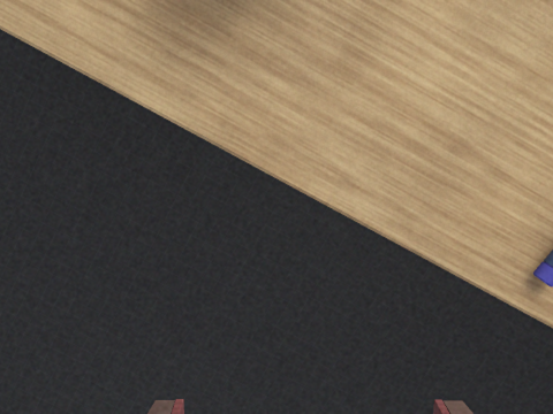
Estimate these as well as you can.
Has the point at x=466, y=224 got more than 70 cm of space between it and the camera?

No

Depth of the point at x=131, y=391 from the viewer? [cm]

About 129.0 cm

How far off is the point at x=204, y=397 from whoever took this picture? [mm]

About 1292 mm

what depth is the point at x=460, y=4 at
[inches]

About 11.1 in

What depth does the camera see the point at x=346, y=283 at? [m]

About 1.228 m

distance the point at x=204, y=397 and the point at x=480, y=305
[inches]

About 27.7 in

